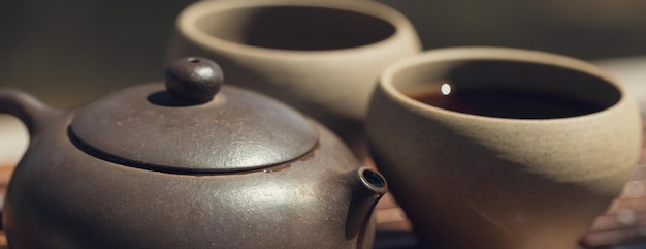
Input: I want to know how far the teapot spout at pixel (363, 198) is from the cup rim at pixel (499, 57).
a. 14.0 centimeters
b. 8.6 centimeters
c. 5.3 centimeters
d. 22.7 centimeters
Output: b.
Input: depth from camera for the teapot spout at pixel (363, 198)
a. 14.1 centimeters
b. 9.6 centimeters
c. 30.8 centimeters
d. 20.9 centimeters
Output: c.
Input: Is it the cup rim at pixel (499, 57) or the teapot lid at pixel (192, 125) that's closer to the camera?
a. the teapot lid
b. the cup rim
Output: a.
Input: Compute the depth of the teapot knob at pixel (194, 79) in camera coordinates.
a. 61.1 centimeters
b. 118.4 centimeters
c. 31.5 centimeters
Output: c.
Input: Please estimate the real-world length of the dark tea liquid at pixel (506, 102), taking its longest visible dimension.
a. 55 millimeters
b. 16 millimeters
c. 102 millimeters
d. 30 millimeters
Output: a.
